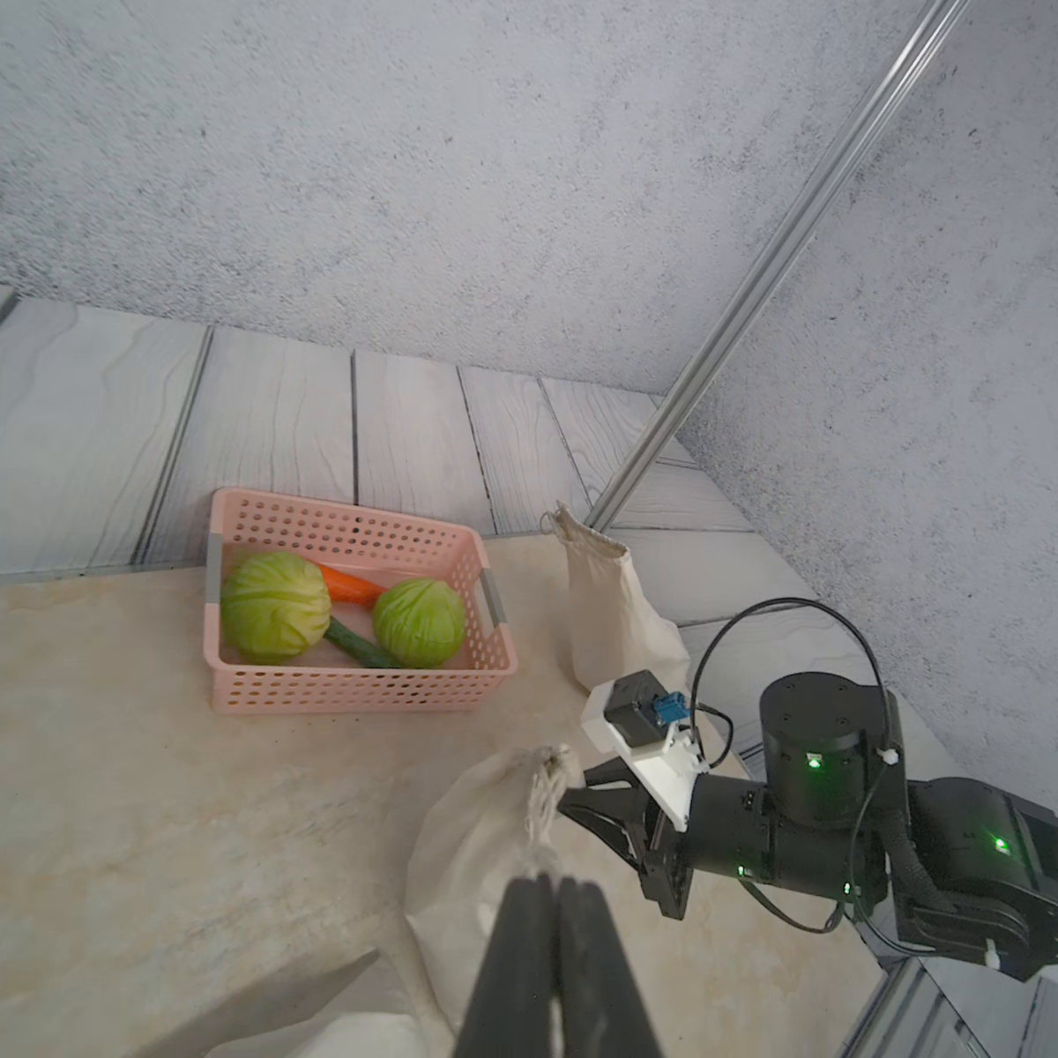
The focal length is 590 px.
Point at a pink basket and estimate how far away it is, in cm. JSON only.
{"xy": [383, 545], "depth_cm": 69.3}
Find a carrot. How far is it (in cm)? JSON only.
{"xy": [347, 589], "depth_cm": 65.4}
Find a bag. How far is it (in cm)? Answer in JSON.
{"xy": [599, 592], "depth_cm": 65.2}
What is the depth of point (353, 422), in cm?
63.1
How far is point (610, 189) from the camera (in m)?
0.614
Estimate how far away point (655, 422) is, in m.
0.882
